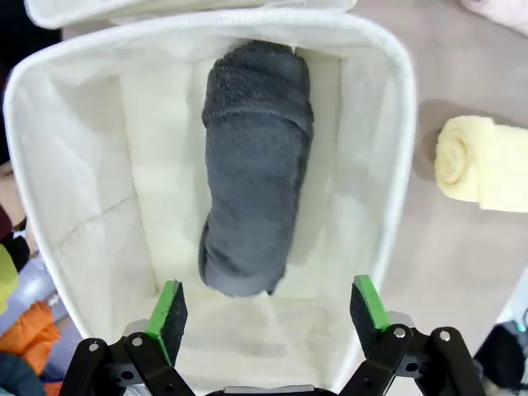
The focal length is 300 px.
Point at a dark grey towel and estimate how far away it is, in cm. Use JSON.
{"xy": [256, 156], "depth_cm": 19.2}
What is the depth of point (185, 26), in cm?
10.6
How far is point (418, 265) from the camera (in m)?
0.31
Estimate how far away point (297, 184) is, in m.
0.21
